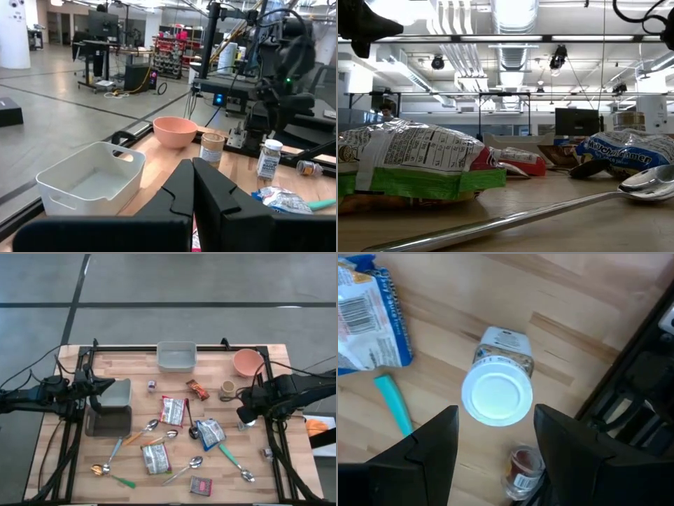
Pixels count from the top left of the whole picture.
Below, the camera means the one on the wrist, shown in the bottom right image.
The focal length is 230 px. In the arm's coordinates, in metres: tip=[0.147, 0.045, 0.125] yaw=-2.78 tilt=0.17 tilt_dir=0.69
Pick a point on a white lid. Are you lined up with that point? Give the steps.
White lid: at (497, 398)
Going straight down, the gripper lands at: (505, 389)
Gap right in the picture ≈ -0.005 m
Gap up in the picture ≈ -0.007 m
Picture right, in the arm's axes = (cos(yaw), sin(yaw)) = (cos(-2.78), sin(-2.78)) = (-0.935, -0.354)
Picture up, in the arm's axes = (-sin(yaw), cos(yaw)) = (0.354, -0.935)
Move = gap right * picture right + gap up * picture up = -0.005 * (-0.935, -0.354) + (-0.007) * (0.354, -0.935) = (0.002, 0.008) m
New position = tip + move = (0.147, 0.045) + (0.002, 0.008) = (0.149, 0.053) m
Length of the move = sqrt(0.002^2 + 0.008^2) = 0.008 m
Lined up (within 0.02 m)? 0.008 < 0.02, so yes
